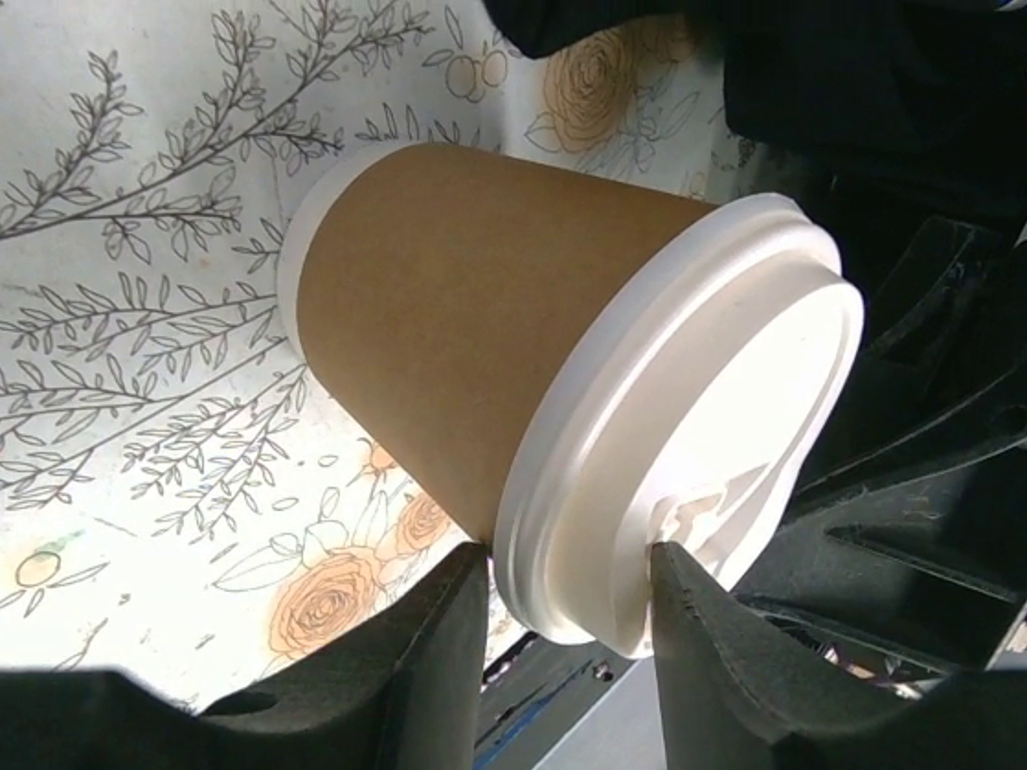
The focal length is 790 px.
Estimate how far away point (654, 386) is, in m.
0.12
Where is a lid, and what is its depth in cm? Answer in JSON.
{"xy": [689, 401], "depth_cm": 11.7}
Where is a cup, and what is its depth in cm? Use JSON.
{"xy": [575, 333], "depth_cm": 12.1}
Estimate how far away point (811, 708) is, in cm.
7.0
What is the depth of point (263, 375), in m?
0.18
